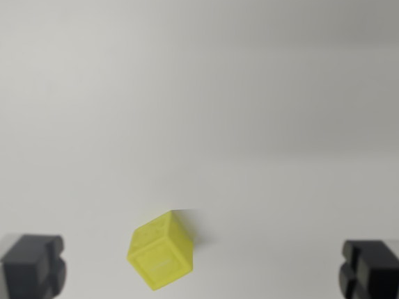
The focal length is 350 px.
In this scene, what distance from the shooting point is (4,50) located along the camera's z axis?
13.99 inches

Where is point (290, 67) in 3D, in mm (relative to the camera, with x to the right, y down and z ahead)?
(95, -86, 369)

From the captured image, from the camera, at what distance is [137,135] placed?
0.391 meters

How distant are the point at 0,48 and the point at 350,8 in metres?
0.347

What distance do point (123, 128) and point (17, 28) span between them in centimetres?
13.9

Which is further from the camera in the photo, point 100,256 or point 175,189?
point 100,256

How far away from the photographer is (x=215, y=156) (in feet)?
1.322

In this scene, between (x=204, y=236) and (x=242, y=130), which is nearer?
(x=242, y=130)

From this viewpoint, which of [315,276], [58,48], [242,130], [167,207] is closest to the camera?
[58,48]

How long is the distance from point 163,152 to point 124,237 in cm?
12.4

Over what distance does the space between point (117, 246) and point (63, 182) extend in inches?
4.15

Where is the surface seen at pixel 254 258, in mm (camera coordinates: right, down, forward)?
(71, 141, 455)

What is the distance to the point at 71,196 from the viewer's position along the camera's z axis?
0.415 metres

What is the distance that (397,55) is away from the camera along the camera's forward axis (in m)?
0.368

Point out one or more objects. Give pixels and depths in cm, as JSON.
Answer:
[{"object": "cube", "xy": [160, 249], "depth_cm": 38.7}]

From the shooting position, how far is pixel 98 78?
36.8cm

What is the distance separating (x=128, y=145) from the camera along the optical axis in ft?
1.295

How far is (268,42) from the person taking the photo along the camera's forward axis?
0.359 meters
